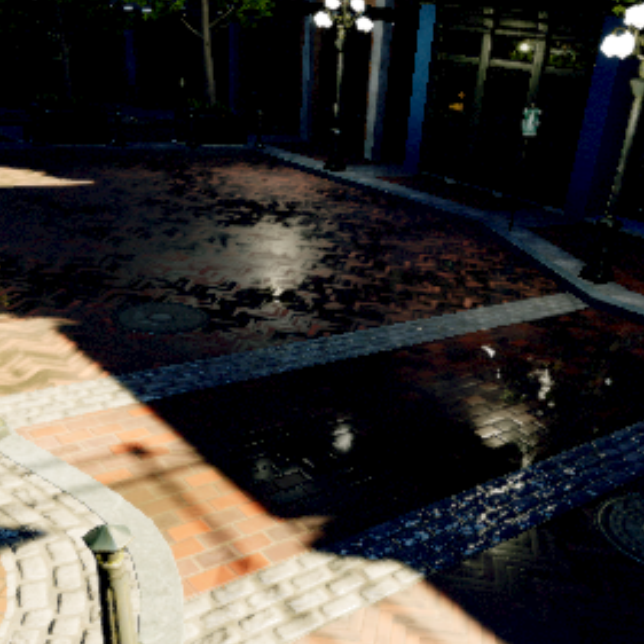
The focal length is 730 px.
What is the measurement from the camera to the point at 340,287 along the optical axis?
33.2 ft

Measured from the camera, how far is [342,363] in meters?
7.59

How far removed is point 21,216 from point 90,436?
744 cm

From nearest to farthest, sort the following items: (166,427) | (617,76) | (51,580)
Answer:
(51,580)
(166,427)
(617,76)

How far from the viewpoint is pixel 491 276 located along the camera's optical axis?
11278 millimetres

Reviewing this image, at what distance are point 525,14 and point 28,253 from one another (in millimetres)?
11131

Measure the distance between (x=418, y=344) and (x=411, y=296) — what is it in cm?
182

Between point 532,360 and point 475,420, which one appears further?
point 532,360

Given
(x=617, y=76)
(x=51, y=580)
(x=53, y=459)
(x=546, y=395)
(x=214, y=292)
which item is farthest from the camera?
(x=617, y=76)

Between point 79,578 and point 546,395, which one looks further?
point 546,395

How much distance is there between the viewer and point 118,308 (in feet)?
28.5

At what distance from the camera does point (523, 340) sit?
28.4ft

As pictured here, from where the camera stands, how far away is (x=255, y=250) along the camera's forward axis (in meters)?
11.5

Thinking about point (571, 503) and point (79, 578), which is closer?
point (79, 578)

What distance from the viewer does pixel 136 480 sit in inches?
207

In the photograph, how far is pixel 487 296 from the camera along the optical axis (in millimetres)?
10247

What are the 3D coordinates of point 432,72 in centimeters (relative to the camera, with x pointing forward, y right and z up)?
(1841, 264, 551)

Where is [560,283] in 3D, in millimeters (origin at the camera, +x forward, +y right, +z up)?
(11035, 3577, 521)

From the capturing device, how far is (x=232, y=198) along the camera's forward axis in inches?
593

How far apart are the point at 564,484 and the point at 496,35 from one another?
44.7 feet

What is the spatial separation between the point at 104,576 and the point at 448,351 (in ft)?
18.1

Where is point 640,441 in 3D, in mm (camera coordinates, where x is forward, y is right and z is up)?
(6324, 2882, -1072)

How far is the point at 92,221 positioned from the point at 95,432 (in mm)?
7144
